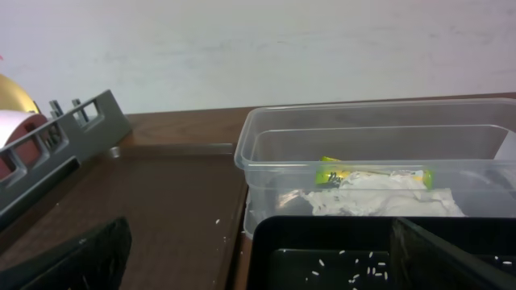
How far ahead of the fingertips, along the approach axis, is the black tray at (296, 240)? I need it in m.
0.135 meters
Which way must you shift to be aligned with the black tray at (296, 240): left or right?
right
